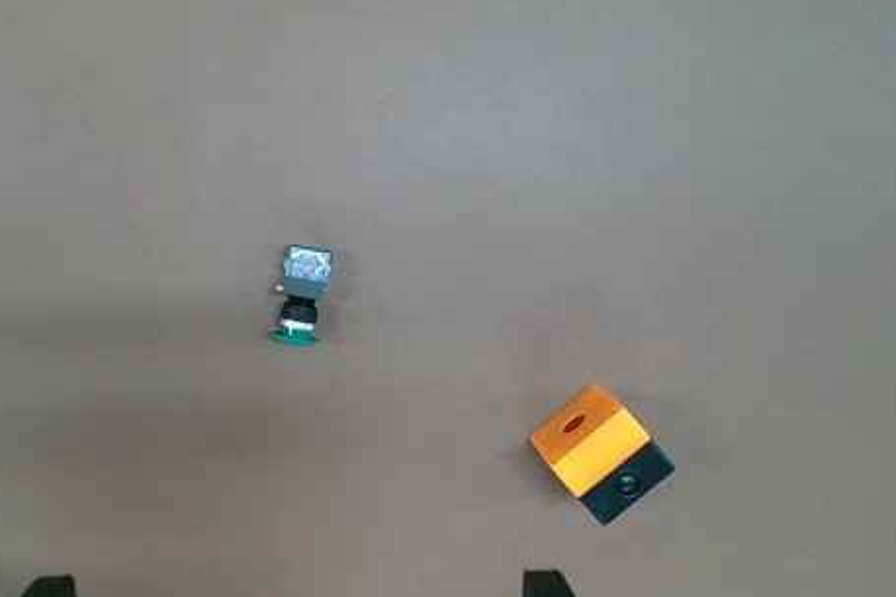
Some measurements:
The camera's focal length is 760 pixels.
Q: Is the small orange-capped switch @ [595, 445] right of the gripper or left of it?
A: Right
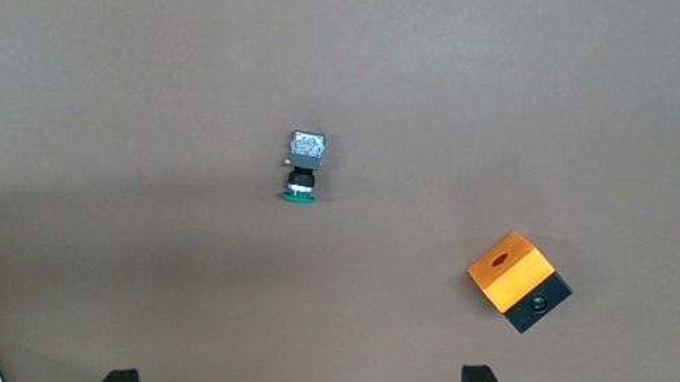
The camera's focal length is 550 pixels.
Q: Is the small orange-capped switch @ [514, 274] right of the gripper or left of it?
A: Right
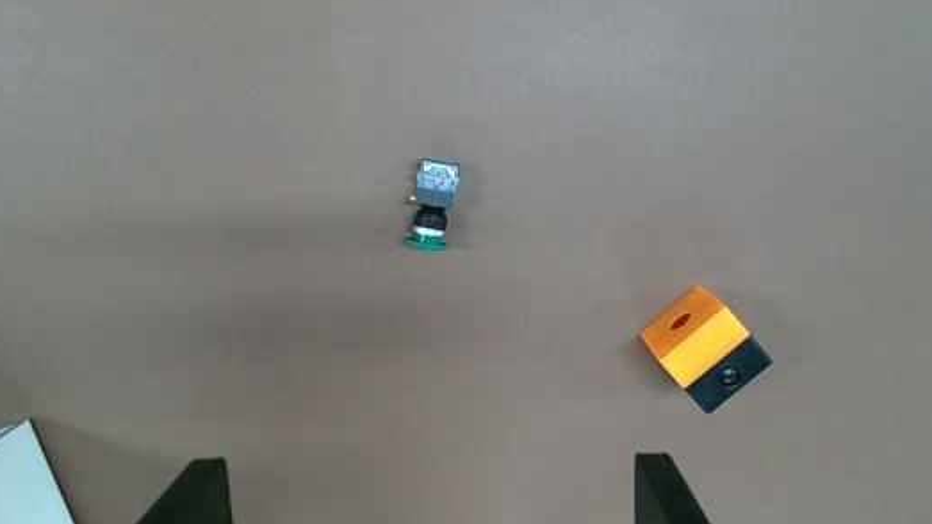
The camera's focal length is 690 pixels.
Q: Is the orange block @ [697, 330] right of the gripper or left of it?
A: Right
